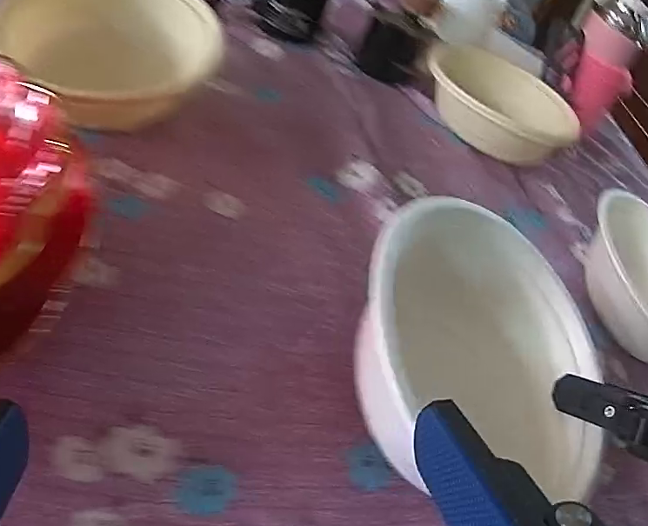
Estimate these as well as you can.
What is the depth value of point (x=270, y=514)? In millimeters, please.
188 millimeters
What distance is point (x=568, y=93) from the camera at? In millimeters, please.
503 millimeters
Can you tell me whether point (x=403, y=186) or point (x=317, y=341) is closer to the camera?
point (x=317, y=341)
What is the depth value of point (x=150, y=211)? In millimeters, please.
262 millimeters
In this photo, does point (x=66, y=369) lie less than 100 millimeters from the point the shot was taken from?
no
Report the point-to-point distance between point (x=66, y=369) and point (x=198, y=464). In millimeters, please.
65 millimeters
